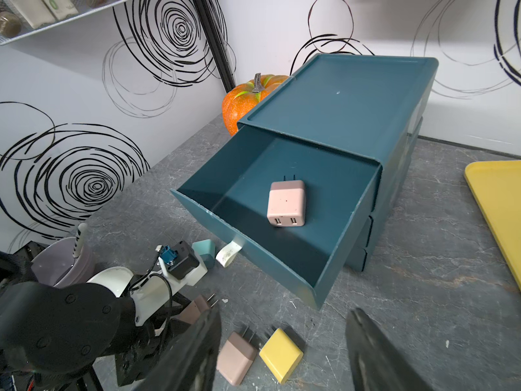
Prompt: Please give the horizontal and the vertical move that line up the jaws with the yellow plug at (281, 354). Report lengths in inches. Roughly is fine. Digits only. Use signs: + is right and down.
Response: [0, 8]

Prompt: How far is the dusty pink plug at (288, 196) beyond where the jaws currently end, along the gripper axis in inches? Roughly is fine. Digits only.
Response: 6

Prompt: Are the gripper and the dusty pink plug at (288, 196) aligned to within 0.41 inches? Reply YES or NO.
Response: NO.

